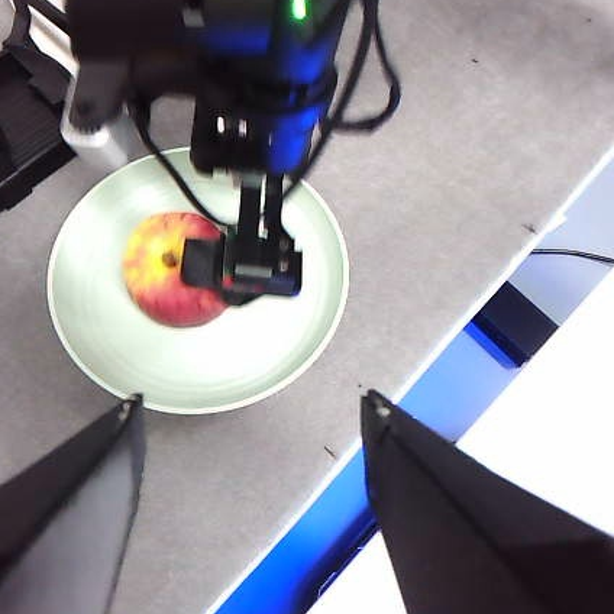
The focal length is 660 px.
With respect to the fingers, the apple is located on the left.
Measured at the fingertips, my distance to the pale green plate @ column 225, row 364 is 0.309 metres.
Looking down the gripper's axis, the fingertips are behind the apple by 0.264 metres.
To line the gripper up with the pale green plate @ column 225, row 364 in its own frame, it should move 0.020 metres left and 0.130 metres down.
